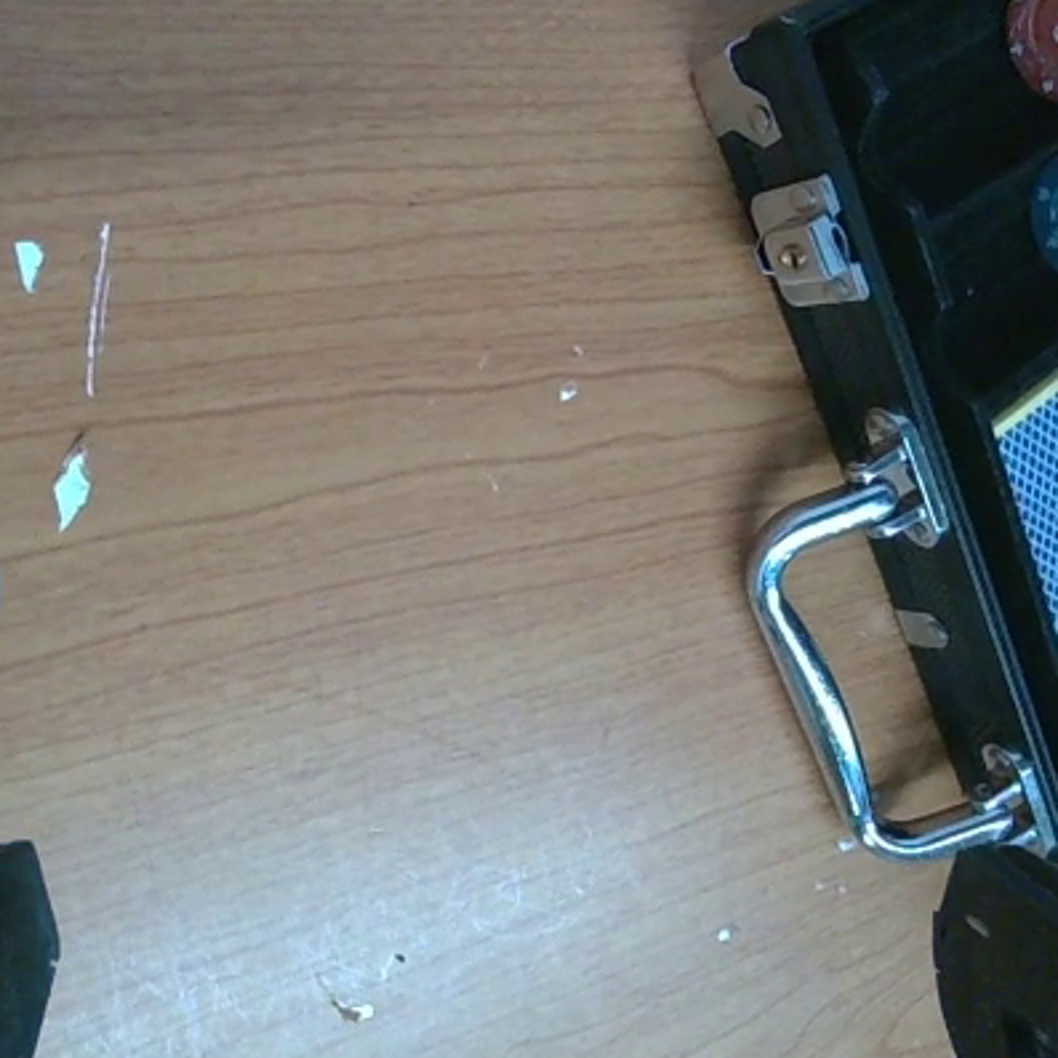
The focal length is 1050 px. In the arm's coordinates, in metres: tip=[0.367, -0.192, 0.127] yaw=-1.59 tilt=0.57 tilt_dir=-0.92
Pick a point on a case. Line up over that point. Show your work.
Case: pixel (928, 289)
Going straight down, the gripper lands at: (228, 667)
Gap right in the picture ~ 0.137 m
Gap up in the picture ~ 0.074 m
Picture right, in the arm's axes = (cos(yaw), sin(yaw)) = (cos(-1.59), sin(-1.59)) = (-0.019, -1.000)
Picture up, in the arm's axes = (-sin(yaw), cos(yaw)) = (1.000, -0.019)
Move = gap right * picture right + gap up * picture up = 0.137 * (-0.019, -1.000) + 0.074 * (1.000, -0.019) = (0.071, -0.138) m
New position = tip + move = (0.367, -0.192) + (0.071, -0.138) = (0.438, -0.330) m
Distance to move = sqrt(0.071**2 + (-0.138)**2) = 0.155 m
Lined up before the move (within 0.02 m)? 0.155 >= 0.02, so no
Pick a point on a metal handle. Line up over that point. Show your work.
Metal handle: pixel (886, 499)
Going straight down, the gripper lands at: (228, 667)
Gap right in the picture ~ 0.141 m
Gap up in the picture ~ 0.029 m
Picture right, in the arm's axes = (cos(yaw), sin(yaw)) = (cos(-1.59), sin(-1.59)) = (-0.019, -1.000)
Picture up, in the arm's axes = (-sin(yaw), cos(yaw)) = (1.000, -0.019)
Move = gap right * picture right + gap up * picture up = 0.141 * (-0.019, -1.000) + 0.029 * (1.000, -0.019) = (0.026, -0.142) m
New position = tip + move = (0.367, -0.192) + (0.026, -0.142) = (0.393, -0.334) m
Distance to move = sqrt(0.026**2 + (-0.142)**2) = 0.144 m
Lined up before the move (within 0.02 m)? 0.144 >= 0.02, so no
